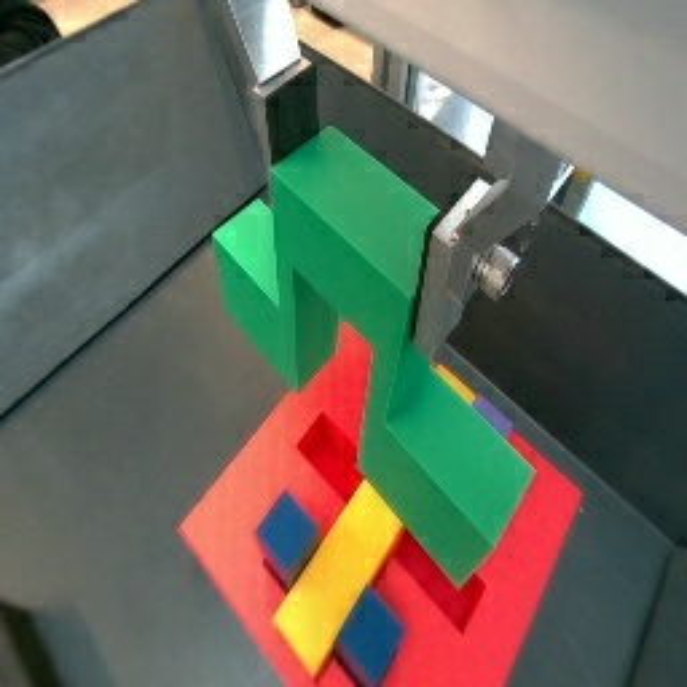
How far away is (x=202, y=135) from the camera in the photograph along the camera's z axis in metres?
0.521

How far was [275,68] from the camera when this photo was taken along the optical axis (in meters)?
0.142

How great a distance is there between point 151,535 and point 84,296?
0.705 feet

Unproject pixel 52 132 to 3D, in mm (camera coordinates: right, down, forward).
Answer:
(-301, -167, 439)

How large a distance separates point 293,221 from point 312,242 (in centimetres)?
1.0

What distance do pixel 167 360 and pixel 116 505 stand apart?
0.397 feet

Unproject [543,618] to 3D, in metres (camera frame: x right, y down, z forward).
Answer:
(0.174, 0.173, 0.347)

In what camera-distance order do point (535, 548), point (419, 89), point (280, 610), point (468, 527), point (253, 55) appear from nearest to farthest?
point (253, 55)
point (468, 527)
point (280, 610)
point (535, 548)
point (419, 89)

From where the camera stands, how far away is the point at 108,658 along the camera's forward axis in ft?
1.092

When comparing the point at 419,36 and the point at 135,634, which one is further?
the point at 135,634

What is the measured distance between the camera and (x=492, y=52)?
6.7cm

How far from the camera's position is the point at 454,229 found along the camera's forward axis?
0.110m

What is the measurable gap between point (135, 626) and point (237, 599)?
0.108 m

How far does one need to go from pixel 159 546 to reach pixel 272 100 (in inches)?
13.02

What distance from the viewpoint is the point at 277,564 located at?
10.66 inches

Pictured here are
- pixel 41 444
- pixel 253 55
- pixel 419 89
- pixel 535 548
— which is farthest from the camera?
pixel 419 89

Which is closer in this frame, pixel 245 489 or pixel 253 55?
pixel 253 55

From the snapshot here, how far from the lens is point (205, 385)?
43.9 cm

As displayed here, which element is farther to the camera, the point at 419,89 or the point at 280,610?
the point at 419,89

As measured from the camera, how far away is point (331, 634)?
269mm

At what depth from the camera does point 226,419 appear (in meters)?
0.423

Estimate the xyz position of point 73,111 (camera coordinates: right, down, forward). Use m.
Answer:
(-0.284, -0.189, 0.450)

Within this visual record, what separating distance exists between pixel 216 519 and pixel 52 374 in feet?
0.826
